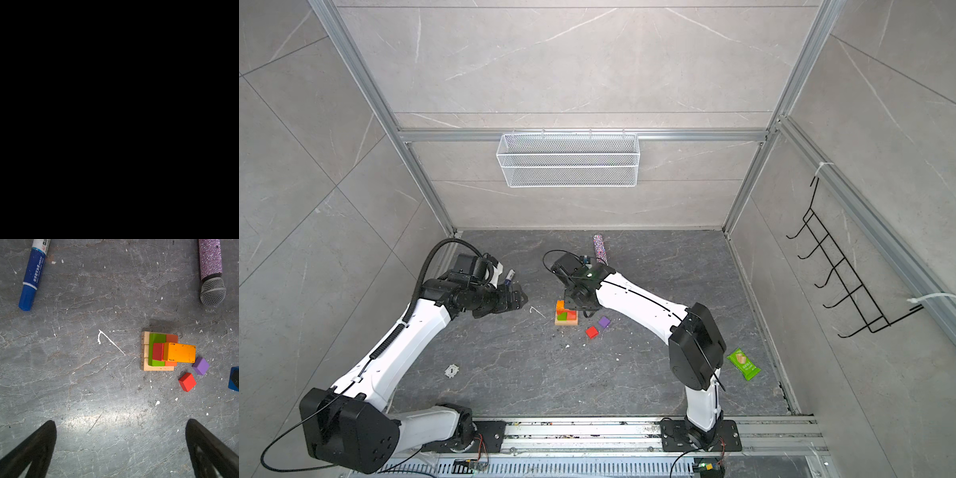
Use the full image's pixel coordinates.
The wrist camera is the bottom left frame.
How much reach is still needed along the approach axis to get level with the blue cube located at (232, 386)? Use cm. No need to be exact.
I'd say 8 centimeters.
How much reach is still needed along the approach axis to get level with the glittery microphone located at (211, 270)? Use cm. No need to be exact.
I'd say 27 centimeters.
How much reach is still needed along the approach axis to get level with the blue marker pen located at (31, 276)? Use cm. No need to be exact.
I'd say 16 centimeters.
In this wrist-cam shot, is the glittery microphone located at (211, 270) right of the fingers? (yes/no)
yes
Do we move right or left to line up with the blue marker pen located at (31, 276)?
Left!
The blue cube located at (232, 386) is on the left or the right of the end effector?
From what I can see, right.
